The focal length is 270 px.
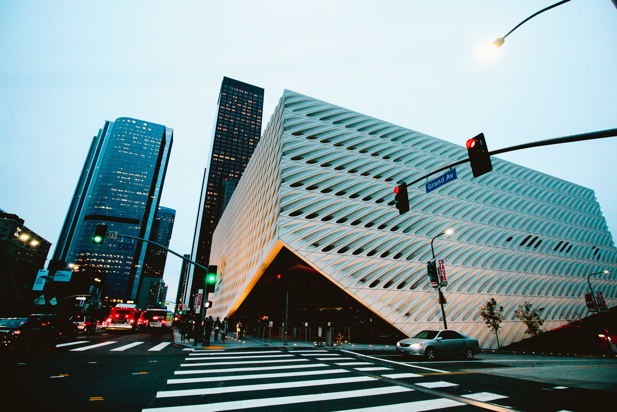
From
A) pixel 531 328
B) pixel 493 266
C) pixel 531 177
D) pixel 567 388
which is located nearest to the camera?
pixel 567 388

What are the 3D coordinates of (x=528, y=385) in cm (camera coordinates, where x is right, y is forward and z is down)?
(671, 834, 546)

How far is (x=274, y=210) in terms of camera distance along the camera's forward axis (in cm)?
2795

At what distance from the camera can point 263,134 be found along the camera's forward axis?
42969 mm

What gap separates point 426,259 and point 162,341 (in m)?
26.7

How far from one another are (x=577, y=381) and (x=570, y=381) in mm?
205

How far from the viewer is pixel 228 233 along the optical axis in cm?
6103

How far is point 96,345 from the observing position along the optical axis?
51.7 ft

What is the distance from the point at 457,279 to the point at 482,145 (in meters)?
29.3

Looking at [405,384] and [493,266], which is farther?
[493,266]

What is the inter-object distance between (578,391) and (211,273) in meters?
18.3

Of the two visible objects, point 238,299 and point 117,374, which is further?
point 238,299

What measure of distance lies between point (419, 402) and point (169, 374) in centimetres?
716

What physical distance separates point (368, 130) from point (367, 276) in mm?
18392

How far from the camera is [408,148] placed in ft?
119

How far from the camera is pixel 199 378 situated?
802 centimetres

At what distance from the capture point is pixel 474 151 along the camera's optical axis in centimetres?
697

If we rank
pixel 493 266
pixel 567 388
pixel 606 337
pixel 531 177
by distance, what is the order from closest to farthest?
1. pixel 567 388
2. pixel 606 337
3. pixel 493 266
4. pixel 531 177

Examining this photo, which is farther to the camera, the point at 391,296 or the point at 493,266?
the point at 493,266

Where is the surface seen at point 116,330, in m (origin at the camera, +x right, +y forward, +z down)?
(-22.67, 32.34, 14.69)

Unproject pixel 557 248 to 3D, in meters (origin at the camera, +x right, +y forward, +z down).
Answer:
(39.76, 43.69, 6.81)

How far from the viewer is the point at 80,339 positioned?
65.3 feet

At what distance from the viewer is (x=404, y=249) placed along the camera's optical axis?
30.0 m
